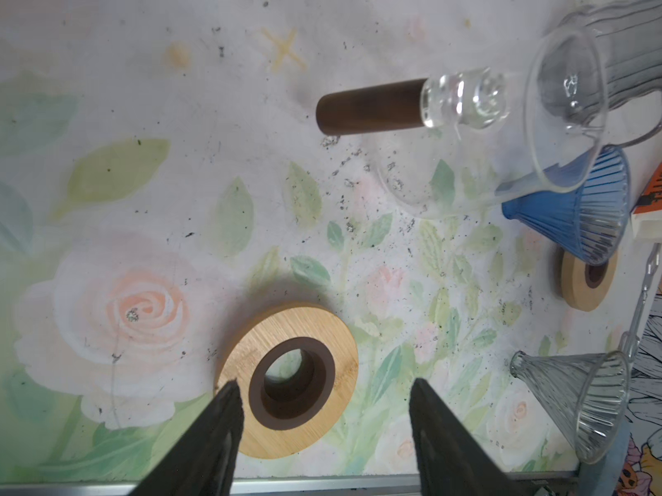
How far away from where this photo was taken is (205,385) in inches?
7.43

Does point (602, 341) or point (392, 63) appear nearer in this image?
point (392, 63)

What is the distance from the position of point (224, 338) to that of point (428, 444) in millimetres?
146

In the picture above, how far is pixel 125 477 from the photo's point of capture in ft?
0.585

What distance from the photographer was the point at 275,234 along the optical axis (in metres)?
0.194

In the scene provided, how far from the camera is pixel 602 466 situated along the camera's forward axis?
1.548 feet

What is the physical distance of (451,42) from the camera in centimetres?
23.8

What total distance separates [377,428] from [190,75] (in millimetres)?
300

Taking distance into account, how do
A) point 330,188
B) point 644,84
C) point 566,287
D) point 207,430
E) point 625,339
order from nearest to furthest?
point 207,430 < point 330,188 < point 644,84 < point 566,287 < point 625,339

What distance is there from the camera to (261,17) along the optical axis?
16.9cm

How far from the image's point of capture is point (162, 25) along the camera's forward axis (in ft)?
0.484

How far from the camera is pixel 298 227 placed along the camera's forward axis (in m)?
0.201

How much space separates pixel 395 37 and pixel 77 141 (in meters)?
0.220

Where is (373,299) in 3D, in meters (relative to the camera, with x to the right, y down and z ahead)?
(0.036, 0.041, 0.241)

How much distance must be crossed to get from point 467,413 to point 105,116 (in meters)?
0.410

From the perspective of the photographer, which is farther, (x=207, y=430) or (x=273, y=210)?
(x=273, y=210)

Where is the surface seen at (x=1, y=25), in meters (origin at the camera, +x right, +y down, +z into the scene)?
(-0.150, -0.095, 0.121)

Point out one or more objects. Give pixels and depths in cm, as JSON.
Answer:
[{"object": "grey ribbed dripper", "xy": [580, 400], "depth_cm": 26.1}, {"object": "brown handle", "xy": [372, 108], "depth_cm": 13.9}]
